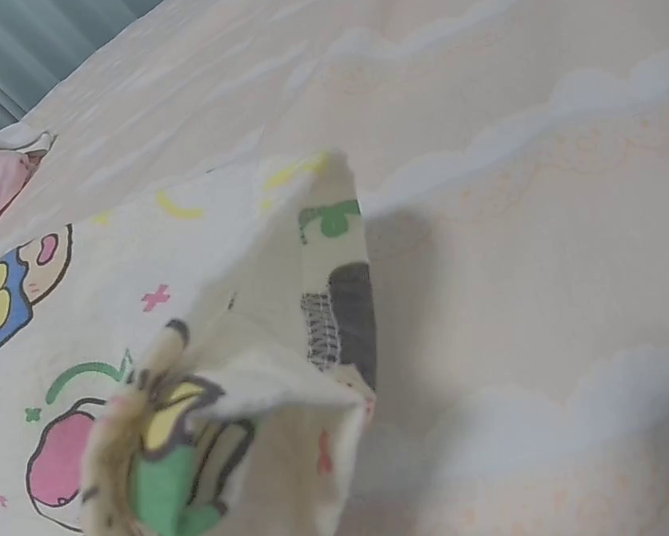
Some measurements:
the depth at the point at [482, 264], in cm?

Close to 10.3 centimeters.

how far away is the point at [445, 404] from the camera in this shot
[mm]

Looks like 87 millimeters.

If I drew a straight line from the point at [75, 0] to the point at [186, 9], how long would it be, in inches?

They're about 33.7 inches apart.

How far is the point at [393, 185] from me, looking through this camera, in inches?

5.1 inches from the camera.

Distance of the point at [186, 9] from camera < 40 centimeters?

No.

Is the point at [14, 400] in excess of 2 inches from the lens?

Yes.

